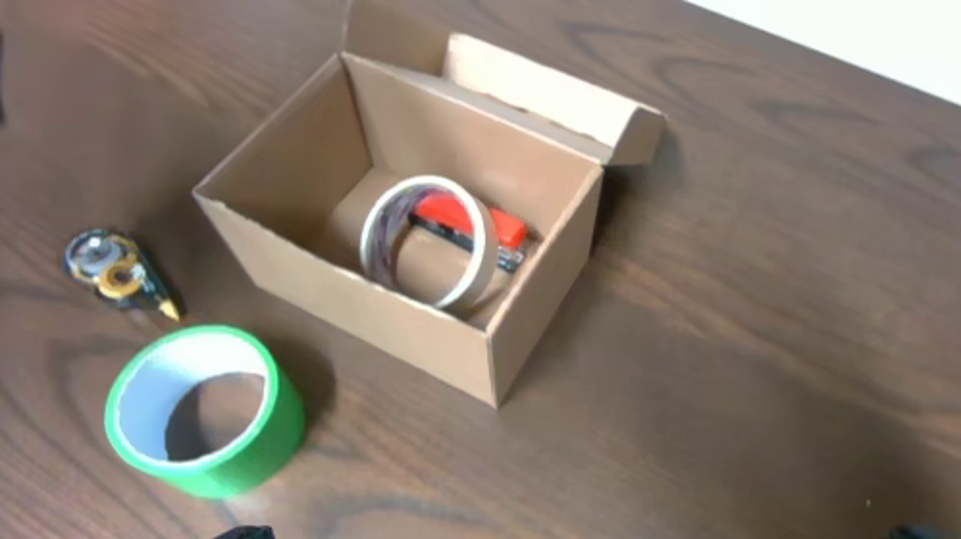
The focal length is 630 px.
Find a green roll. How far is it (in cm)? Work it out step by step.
Position in the image: (235, 462)
Edge pixels: (151, 343), (252, 488)
Apparent span = √((252 - 151)² + (488 - 343)²) = 177 px
True span ≈ 10.0 cm
Depth = focal length × true span / apparent span = 630 × 10.0 / 177 = 35.6 cm
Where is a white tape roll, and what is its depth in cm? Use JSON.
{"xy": [374, 235], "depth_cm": 41.7}
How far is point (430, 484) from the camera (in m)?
0.375
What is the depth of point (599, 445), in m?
0.394
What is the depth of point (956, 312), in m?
0.460
